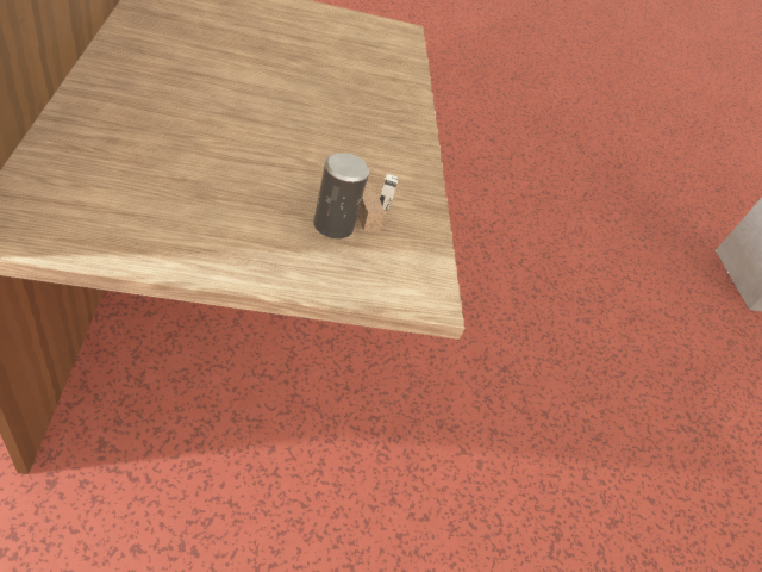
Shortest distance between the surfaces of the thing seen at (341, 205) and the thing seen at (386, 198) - 7 centimetres
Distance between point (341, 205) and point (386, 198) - 14 centimetres
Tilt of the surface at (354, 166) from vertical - 90°
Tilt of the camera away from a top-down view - 45°
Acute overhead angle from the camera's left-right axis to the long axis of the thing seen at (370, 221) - 74°
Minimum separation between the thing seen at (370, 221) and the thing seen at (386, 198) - 1 centimetre
